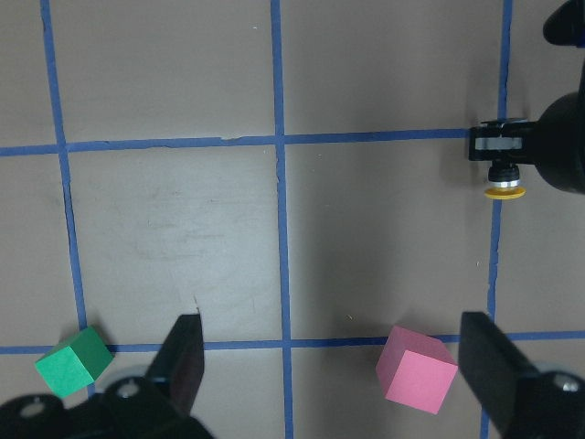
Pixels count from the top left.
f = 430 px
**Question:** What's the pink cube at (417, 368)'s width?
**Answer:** 7.9 cm

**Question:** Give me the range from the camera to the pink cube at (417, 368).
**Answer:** 43.7 cm

